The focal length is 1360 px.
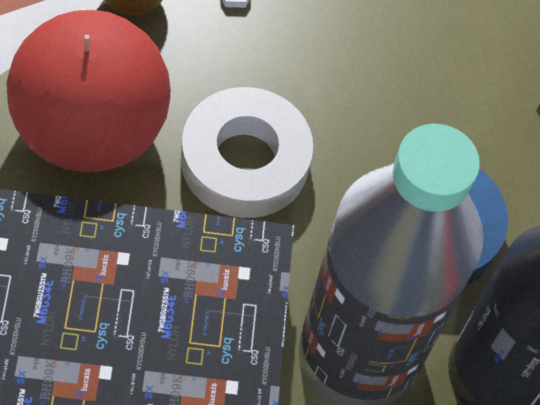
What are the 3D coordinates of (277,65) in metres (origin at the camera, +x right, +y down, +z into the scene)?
(0.004, -0.075, 0.738)

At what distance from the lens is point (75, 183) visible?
2.273 feet

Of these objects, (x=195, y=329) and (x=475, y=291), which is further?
(x=475, y=291)

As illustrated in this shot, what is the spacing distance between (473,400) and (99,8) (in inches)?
11.58

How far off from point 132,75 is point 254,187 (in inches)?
3.36

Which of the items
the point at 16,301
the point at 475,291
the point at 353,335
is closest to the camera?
the point at 353,335

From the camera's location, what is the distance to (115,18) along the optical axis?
66.1 centimetres

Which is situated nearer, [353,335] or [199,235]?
[353,335]

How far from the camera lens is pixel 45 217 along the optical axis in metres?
0.65

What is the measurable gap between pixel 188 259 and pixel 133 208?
3.7 centimetres

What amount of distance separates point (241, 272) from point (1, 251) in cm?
11.3

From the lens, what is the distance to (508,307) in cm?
56.8

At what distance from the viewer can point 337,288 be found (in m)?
0.56

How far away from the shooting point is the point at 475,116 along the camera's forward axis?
28.93 inches

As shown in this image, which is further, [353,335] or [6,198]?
[6,198]

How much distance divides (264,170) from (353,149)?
2.29 inches

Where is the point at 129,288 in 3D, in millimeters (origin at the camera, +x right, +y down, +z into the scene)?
(-65, 40, 633)

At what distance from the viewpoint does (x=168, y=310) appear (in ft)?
2.07

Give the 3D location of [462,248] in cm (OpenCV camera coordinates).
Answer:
(7.5, 1.8, 52.8)

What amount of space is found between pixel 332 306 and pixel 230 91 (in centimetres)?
17.0

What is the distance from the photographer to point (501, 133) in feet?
2.40

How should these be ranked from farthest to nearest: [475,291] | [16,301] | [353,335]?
[475,291]
[16,301]
[353,335]

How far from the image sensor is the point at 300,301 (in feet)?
2.21
